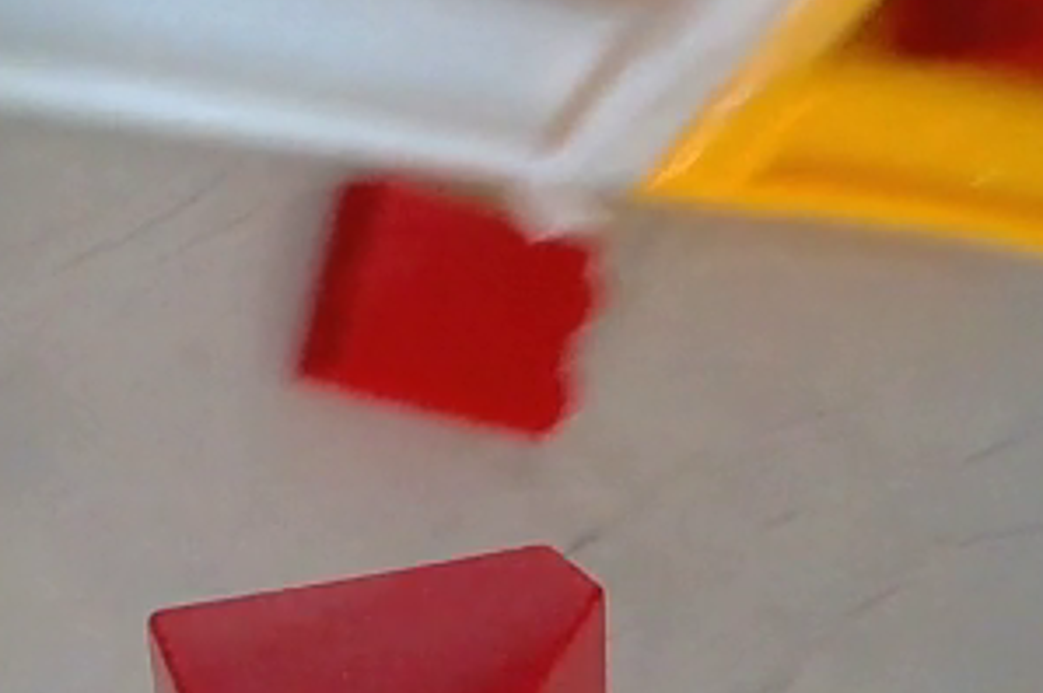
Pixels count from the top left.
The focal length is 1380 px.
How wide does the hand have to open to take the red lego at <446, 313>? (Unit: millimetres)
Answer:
39 millimeters
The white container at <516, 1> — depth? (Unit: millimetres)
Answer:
163 millimeters
